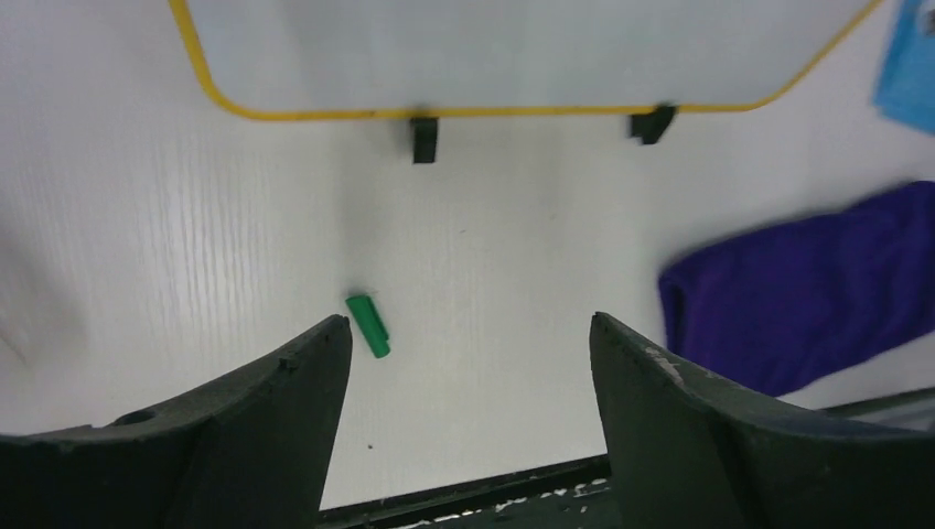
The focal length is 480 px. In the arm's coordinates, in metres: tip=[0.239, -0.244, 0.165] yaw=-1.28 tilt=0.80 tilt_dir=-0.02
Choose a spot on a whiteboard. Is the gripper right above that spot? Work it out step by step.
Whiteboard: at (297, 60)
Going straight down, the gripper lands at: (394, 265)
Gap right in the image: about -0.050 m
Gap up in the image: about 0.102 m
Image right, in the arm's axes = (cos(yaw), sin(yaw)) = (cos(-1.28), sin(-1.28)) = (0.287, -0.958)
Image up, in the arm's axes = (-sin(yaw), cos(yaw)) = (0.958, 0.287)
Move = gap right * image right + gap up * image up = -0.050 * (0.287, -0.958) + 0.102 * (0.958, 0.287) = (0.083, 0.077) m
New position = tip + move = (0.239, -0.244) + (0.083, 0.077) = (0.322, -0.167) m
Distance to move = sqrt(0.083^2 + 0.077^2) = 0.113 m
Lined up (within 0.02 m)? 0.113 >= 0.02, so no
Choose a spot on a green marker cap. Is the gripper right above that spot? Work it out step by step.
Green marker cap: at (362, 305)
Going straight down, the gripper lands at: (394, 265)
Gap right in the image: about -0.021 m
Gap up in the image: about -0.022 m
Image right, in the arm's axes = (cos(yaw), sin(yaw)) = (cos(-1.28), sin(-1.28)) = (0.287, -0.958)
Image up, in the arm's axes = (-sin(yaw), cos(yaw)) = (0.958, 0.287)
Move = gap right * image right + gap up * image up = -0.021 * (0.287, -0.958) + (-0.022) * (0.958, 0.287) = (-0.027, 0.014) m
New position = tip + move = (0.239, -0.244) + (-0.027, 0.014) = (0.212, -0.230) m
Distance to move = sqrt((-0.027)^2 + 0.014^2) = 0.030 m
Lined up (within 0.02 m)? 0.030 >= 0.02, so no
